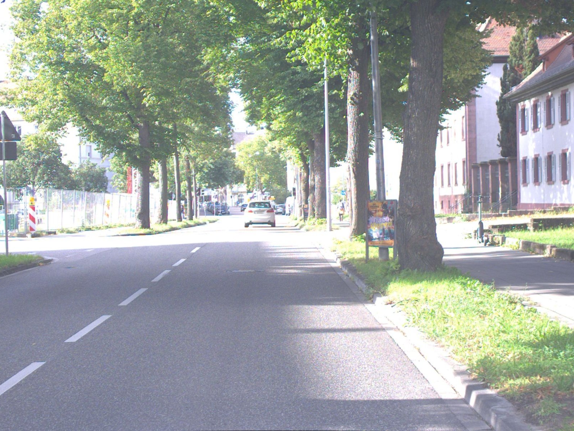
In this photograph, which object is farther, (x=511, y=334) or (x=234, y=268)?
(x=234, y=268)

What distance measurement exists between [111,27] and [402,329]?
41.0m

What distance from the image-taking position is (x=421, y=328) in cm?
1298

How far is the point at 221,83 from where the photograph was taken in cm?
6847

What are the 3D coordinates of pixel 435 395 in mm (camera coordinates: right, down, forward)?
(1134, 1360, 9384)

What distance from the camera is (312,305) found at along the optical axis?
17099 mm

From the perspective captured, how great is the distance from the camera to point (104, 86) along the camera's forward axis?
190 ft

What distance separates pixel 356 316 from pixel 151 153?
43.7 metres

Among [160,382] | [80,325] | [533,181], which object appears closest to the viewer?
[160,382]

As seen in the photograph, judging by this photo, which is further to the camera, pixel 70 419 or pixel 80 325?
pixel 80 325

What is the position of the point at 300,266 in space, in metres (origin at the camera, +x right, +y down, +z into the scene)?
(0.28, 1.04, 25.31)

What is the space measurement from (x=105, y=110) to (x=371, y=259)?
115 feet

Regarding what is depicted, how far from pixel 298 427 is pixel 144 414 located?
46.2 inches

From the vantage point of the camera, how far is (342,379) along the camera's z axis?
10249 mm

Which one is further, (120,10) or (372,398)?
(120,10)

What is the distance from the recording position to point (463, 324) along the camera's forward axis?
12.7 metres

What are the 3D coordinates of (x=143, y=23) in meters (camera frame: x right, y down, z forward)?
(-6.57, -8.71, 56.24)

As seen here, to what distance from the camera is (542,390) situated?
8.29 m

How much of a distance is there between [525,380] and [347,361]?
2.67 m

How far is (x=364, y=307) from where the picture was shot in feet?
53.6

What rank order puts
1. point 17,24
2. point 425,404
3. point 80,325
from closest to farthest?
point 425,404 < point 80,325 < point 17,24

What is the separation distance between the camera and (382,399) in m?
9.23

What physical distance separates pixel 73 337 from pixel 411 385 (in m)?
4.71
